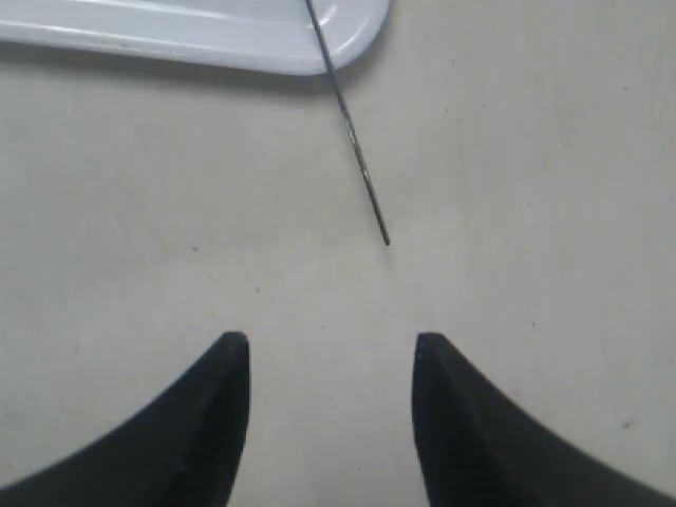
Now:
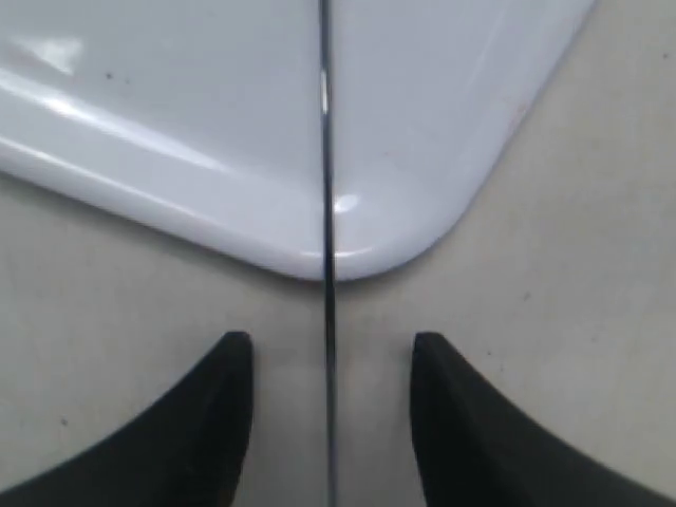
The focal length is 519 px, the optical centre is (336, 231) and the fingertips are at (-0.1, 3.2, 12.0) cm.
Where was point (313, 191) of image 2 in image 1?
[303, 18]
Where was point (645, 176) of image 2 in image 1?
out of view
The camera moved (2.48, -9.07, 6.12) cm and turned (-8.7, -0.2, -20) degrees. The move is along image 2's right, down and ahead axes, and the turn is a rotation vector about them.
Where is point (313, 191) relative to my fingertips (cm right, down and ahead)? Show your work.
In image 1: (303, 18)
Lens distortion: small
Without the rotation = (303, 18) rotated by (8.7, 0.2, 20) degrees = (397, -77)
Shift in y = -77 - 191 = -268 px
Pixels from centre = -77 - 231 = -308 px
Depth = (focal length * move down - pixels from centre * move ahead) / shift = (519 * (-9.07) - (-308) * 6.12) / (-268) = (-4707.33 - (-1884.96)) / (-268) = -2822.37 / (-268) = 10.5 cm
Right of the camera = (x - centre x) * depth / focal length = (313 - 336) * 10.5 / 519 = -0.5 cm
Down from the camera = (y - centre y) * depth / focal length = (191 - 231) * 10.5 / 519 = -0.8 cm
Offset = (right, down, depth) - fingertips = (-0.5, -0.8, 10.5) - (-0.1, 3.2, 12.0) = (-0.4, -4.0, -1.5) cm
Would the fingertips close on that exact spot? no
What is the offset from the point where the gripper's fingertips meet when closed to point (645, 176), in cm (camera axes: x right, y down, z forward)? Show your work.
In image 1: out of view, so can't triangulate
Depth ≈ 11.8 cm
Right of the camera = (x - centre x) * depth / focal length = (645 - 336) * 11.8 / 519 = 7.0 cm
Down from the camera = (y - centre y) * depth / focal length = (176 - 231) * 11.8 / 519 = -1.3 cm
Offset = (right, down, depth) - fingertips = (7.0, -1.3, 11.8) - (-0.1, 3.2, 12.0) = (7.1, -4.5, -0.2) cm
Would the fingertips close on that exact spot? no
